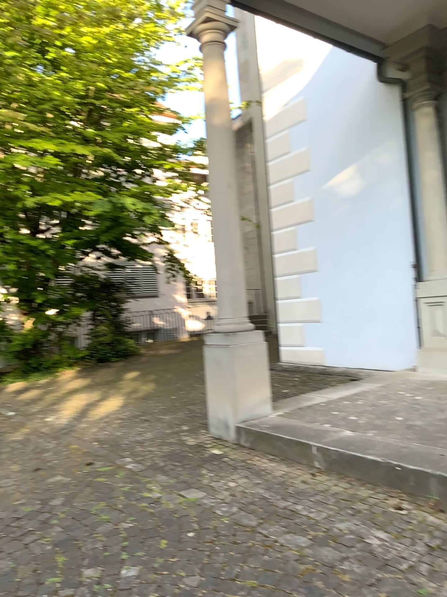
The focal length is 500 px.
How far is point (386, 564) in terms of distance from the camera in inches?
84.6

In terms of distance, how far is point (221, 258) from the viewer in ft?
14.7

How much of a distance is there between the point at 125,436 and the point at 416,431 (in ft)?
8.36

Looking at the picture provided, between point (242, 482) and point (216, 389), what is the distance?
1153 mm

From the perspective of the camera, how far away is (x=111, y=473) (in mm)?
3639

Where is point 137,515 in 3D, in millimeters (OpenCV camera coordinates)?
(-496, 1299, 2885)

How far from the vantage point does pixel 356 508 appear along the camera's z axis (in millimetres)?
2709

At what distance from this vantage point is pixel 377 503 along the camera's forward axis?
9.00 feet

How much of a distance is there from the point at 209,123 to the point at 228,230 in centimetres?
100

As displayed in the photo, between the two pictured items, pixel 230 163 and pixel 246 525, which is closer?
pixel 246 525

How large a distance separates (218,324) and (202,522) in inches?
77.0

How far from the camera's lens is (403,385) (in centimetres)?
498

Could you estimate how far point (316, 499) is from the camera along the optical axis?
288cm

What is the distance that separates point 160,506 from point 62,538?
0.57m

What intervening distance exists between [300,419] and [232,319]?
103 centimetres

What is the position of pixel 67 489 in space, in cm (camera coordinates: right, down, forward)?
(-107, 136, 341)

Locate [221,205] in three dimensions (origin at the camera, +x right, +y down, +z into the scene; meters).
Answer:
(-0.01, -0.78, 4.47)

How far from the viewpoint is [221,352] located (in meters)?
4.27

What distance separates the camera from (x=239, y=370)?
14.0 ft

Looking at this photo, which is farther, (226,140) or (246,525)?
(226,140)
